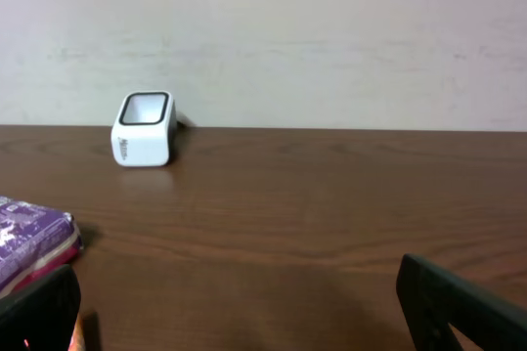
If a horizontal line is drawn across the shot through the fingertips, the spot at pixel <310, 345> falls below it.
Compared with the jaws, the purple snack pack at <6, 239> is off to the left.
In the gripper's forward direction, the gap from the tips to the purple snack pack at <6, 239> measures 0.157 m.
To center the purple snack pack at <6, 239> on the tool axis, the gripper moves 0.201 m to the left and 0.098 m down.
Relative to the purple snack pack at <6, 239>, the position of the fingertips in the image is lower.
